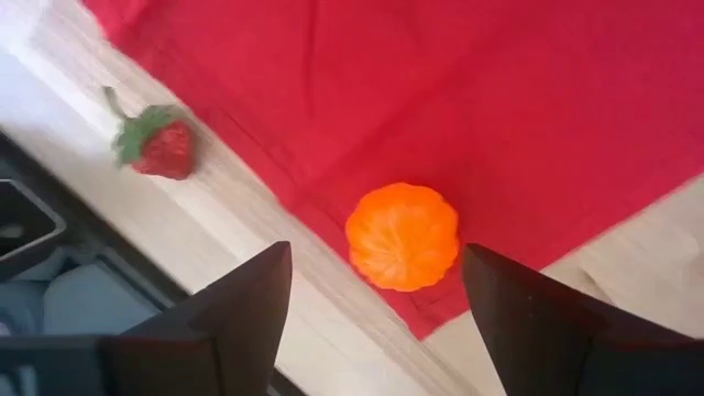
estimated width of the orange fruit near <402, 221> - 50 millimeters
